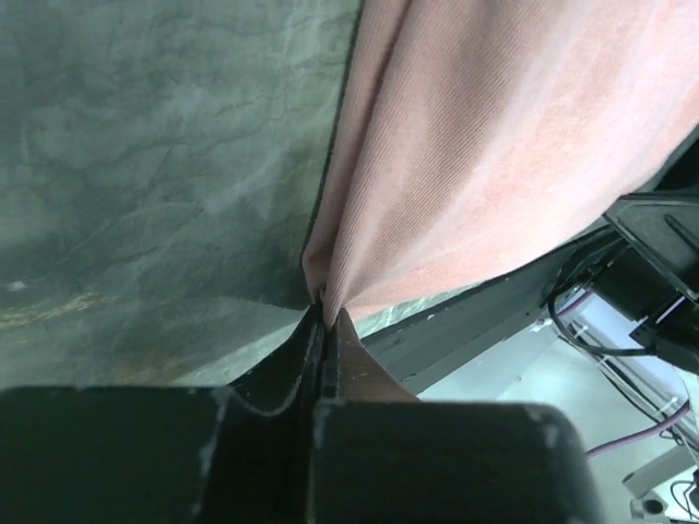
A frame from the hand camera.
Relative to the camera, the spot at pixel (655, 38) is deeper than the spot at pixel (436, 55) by 5 cm.
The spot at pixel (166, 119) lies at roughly 8 cm from the camera.
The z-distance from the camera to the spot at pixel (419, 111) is 10 cm.
